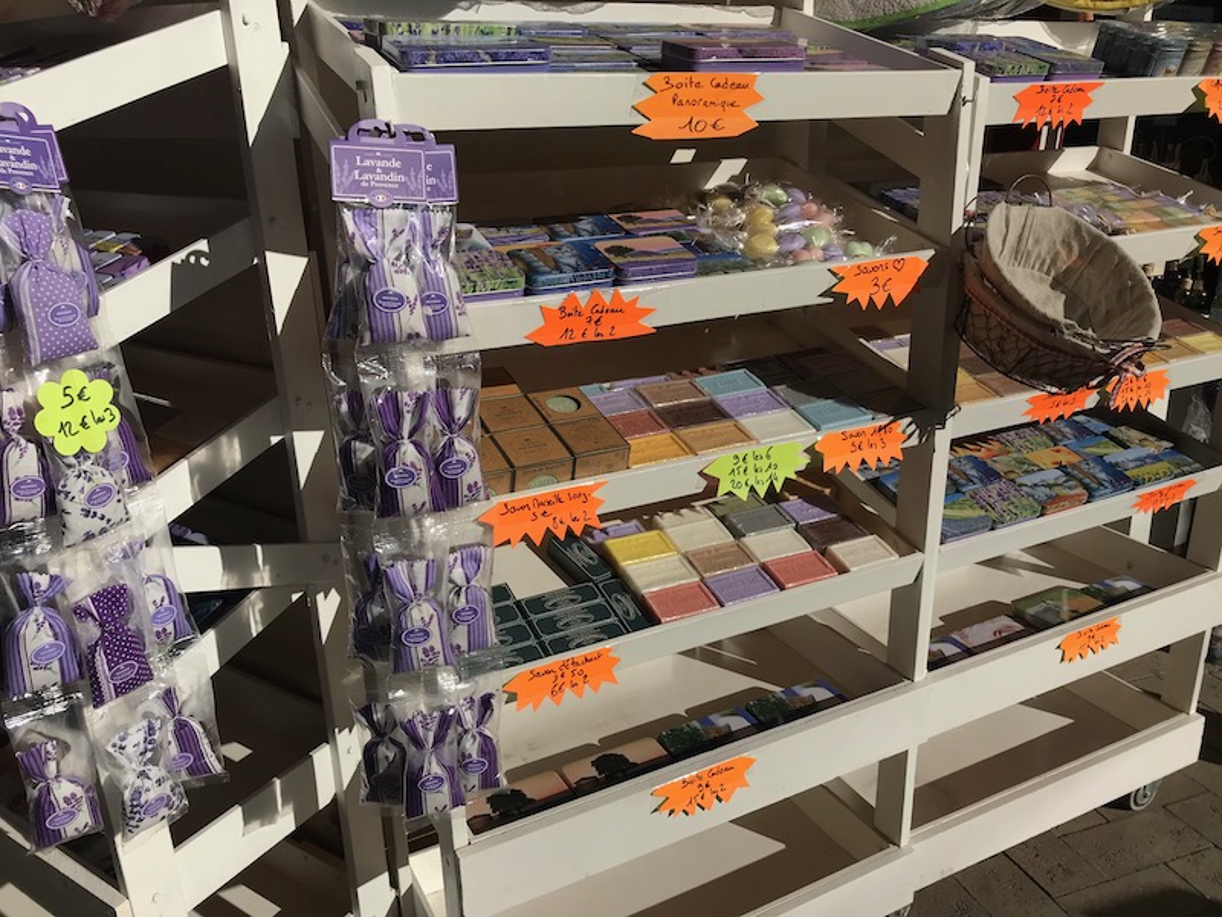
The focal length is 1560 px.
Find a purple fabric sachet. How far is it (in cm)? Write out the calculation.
Pixel: (113, 645)
Endpoints: (106, 587), (119, 696)
Span in the image = √((119 − 106)² + (696 − 587)²) = 110 px
Real span ≈ 12.1 cm
Depth = focal length × real span ÷ span in the image = 1560 × 12.1 ÷ 110 = 171.6 cm
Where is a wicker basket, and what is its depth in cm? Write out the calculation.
Pixel: (1036, 323)
Endpoints: (964, 260), (1144, 353)
Span in the image = √((1144 − 964)² + (353 − 260)²) = 203 px
Real span ≈ 26.0 cm
Depth = focal length × real span ÷ span in the image = 1560 × 26.0 ÷ 203 = 199.8 cm
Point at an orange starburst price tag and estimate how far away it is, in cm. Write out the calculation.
Pixel: (591, 320)
Endpoints: (527, 335), (653, 312)
Span in the image = √((653 − 527)² + (335 − 312)²) = 128 px
Real span ≈ 15.4 cm
Depth = focal length × real span ÷ span in the image = 1560 × 15.4 ÷ 128 = 187.7 cm
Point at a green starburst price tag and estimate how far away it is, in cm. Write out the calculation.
Pixel: (758, 468)
Endpoints: (706, 474), (808, 456)
Span in the image = √((808 − 706)² + (474 − 456)²) = 104 px
Real span ≈ 14.0 cm
Depth = focal length × real span ÷ span in the image = 1560 × 14.0 ÷ 104 = 210.0 cm
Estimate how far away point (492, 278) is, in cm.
187.3
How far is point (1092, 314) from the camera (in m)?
2.144
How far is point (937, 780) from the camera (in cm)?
271.2
